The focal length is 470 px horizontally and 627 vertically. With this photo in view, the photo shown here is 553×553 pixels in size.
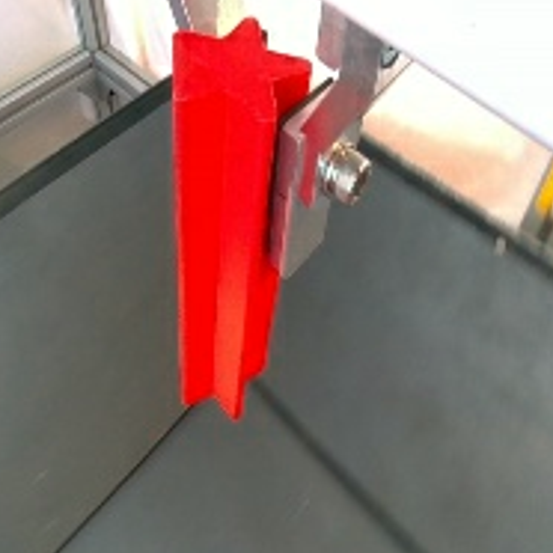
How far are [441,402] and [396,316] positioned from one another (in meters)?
0.07

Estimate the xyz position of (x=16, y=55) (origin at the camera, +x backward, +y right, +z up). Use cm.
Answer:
(-83.5, -48.6, 31.2)

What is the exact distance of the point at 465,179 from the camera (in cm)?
50.6

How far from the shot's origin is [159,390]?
44.7 cm

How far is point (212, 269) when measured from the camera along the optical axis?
148mm

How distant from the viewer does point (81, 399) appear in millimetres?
401

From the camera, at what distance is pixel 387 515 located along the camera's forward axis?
1.374ft

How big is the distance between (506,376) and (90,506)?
36.7 centimetres

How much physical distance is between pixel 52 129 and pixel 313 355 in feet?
2.34

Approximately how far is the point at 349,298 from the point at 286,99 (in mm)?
341

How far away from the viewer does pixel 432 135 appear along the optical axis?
1.715 ft

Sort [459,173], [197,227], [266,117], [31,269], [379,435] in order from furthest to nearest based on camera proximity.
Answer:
[459,173] → [379,435] → [31,269] → [197,227] → [266,117]

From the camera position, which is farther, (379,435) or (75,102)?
(75,102)

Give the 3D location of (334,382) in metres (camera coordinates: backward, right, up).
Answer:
(-0.449, 0.054, -0.076)

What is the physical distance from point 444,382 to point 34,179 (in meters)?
0.38

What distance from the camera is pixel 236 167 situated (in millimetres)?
125

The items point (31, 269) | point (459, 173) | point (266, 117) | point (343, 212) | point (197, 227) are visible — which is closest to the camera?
point (266, 117)

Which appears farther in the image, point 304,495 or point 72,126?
point 72,126

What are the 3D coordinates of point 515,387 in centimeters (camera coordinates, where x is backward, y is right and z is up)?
(-38.8, 19.0, -6.7)

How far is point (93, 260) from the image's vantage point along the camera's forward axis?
414 mm

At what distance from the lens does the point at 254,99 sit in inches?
4.42

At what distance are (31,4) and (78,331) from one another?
2.131 ft

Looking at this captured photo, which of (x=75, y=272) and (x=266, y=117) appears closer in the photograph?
(x=266, y=117)
